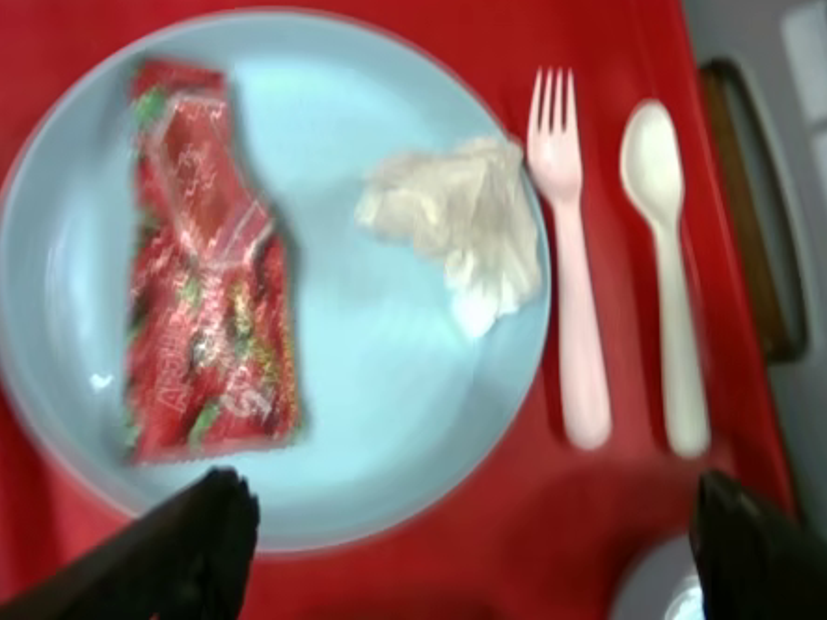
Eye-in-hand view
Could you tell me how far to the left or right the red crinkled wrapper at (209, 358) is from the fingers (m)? Centering the tool tip on the red crinkled wrapper at (209, 358) calls for a sideways translation of 0.089 m left.
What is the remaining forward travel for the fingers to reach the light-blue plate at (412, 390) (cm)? Counting only the direction the gripper points, the light-blue plate at (412, 390) is ahead of the jaw tips by 12.1 cm.
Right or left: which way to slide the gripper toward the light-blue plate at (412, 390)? The lateral correction needed for the light-blue plate at (412, 390) is to the left.
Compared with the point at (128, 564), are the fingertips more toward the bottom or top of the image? The fingertips are nearer the top of the image than the point at (128, 564).
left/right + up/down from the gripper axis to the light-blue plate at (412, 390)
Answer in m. To line the gripper up with the light-blue plate at (412, 390) in its own frame, it should move 0.023 m left and 0.066 m down.
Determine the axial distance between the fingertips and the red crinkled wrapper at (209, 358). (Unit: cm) Looking down the gripper's axis, the fingertips are behind the red crinkled wrapper at (209, 358) by 10.1 cm.
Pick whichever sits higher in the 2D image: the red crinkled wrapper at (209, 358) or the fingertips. In the 2D image, the red crinkled wrapper at (209, 358) appears higher than the fingertips.
